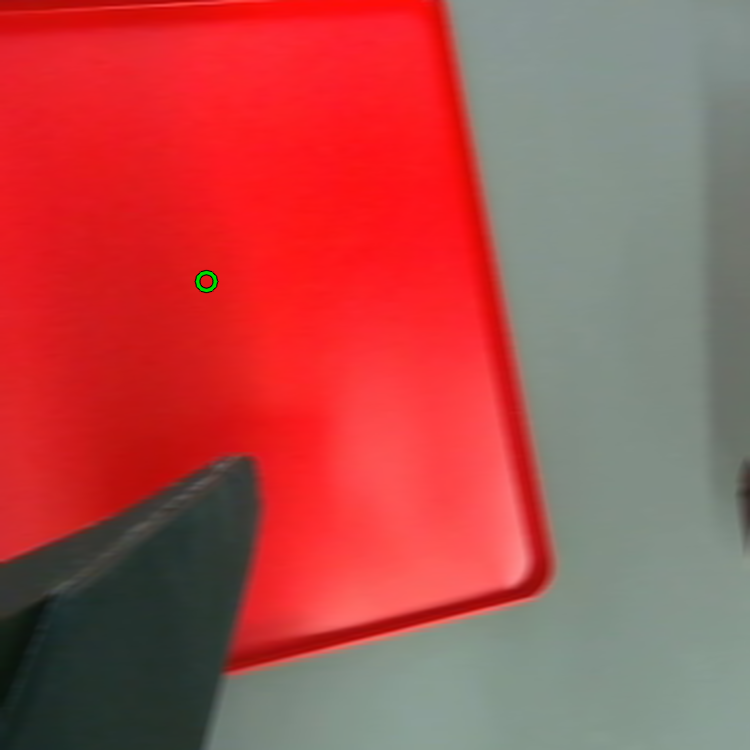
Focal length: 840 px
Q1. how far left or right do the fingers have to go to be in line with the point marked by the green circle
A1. left: 0.107 metres

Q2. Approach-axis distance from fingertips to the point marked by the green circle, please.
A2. 0.139 metres

